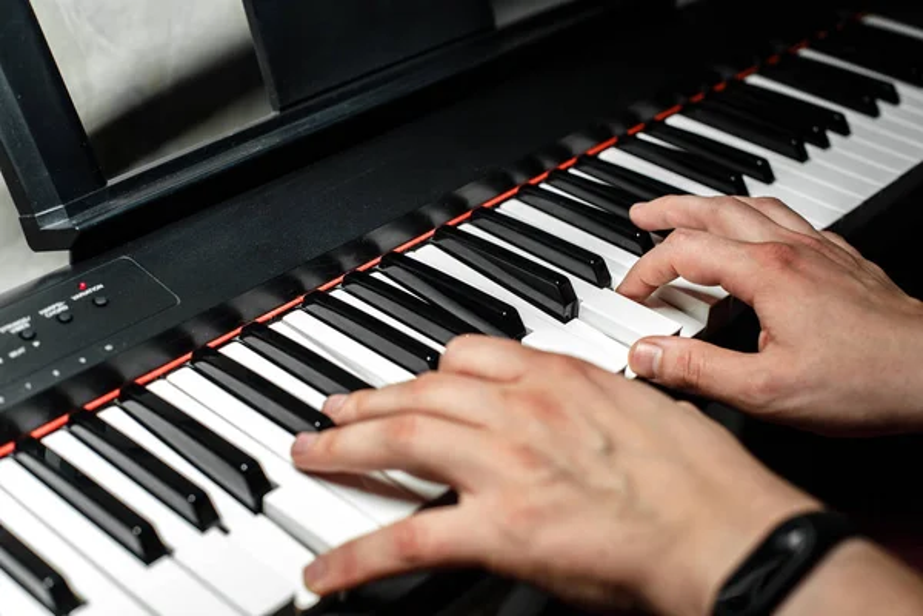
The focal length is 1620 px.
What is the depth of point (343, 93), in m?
0.962
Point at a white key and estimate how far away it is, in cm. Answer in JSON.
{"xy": [282, 447], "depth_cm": 77.0}
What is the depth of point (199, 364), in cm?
83.0
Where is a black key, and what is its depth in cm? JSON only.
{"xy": [93, 501], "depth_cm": 73.9}
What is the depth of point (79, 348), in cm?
80.2
